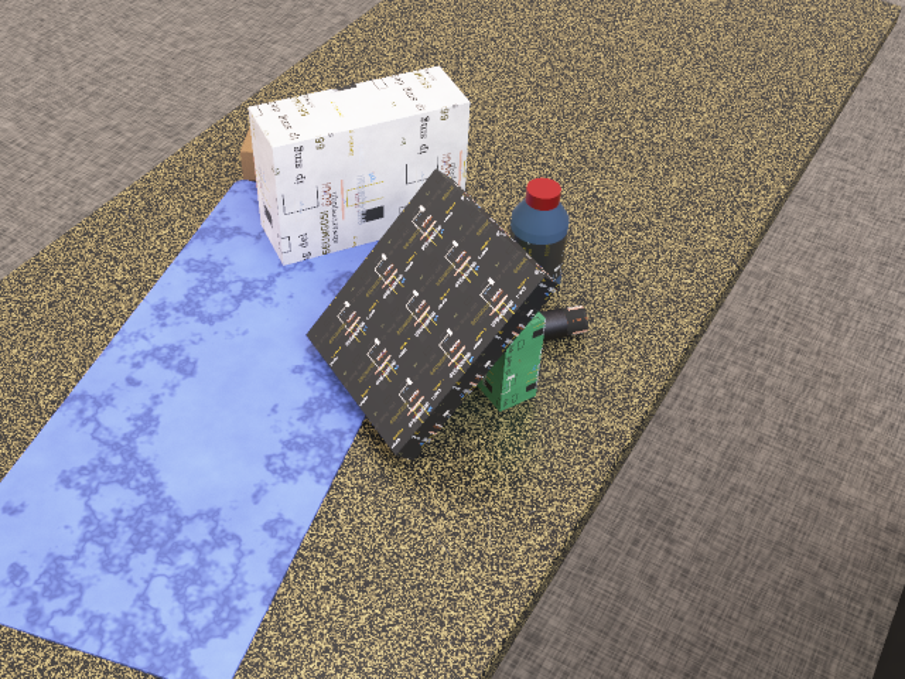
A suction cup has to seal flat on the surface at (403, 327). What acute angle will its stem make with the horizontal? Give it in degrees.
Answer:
44
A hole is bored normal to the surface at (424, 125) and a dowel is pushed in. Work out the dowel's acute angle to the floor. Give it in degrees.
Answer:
0
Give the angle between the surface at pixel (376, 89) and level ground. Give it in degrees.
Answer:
0
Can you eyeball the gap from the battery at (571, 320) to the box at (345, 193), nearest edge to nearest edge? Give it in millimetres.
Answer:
160
